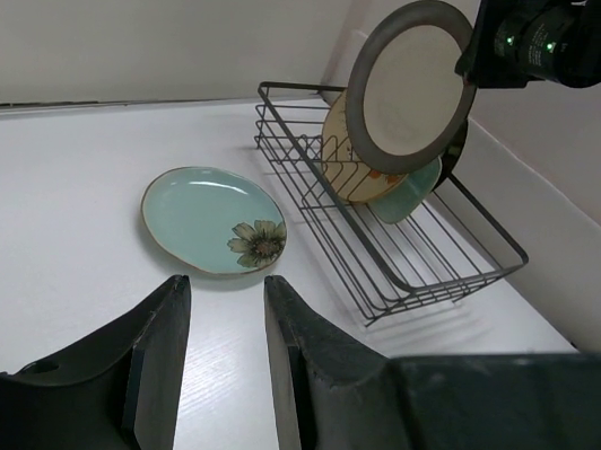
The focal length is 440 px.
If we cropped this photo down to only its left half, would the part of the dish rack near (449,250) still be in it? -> no
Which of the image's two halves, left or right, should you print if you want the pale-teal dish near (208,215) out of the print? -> right
